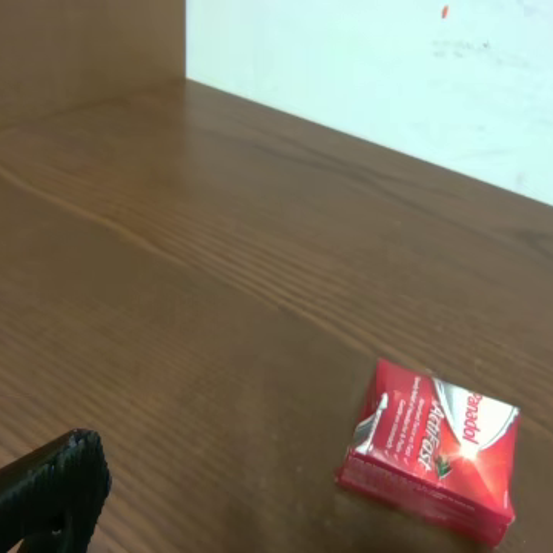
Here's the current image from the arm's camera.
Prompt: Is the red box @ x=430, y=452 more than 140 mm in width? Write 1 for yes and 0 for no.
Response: 0

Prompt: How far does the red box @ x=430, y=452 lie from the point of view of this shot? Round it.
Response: 0.25 m.

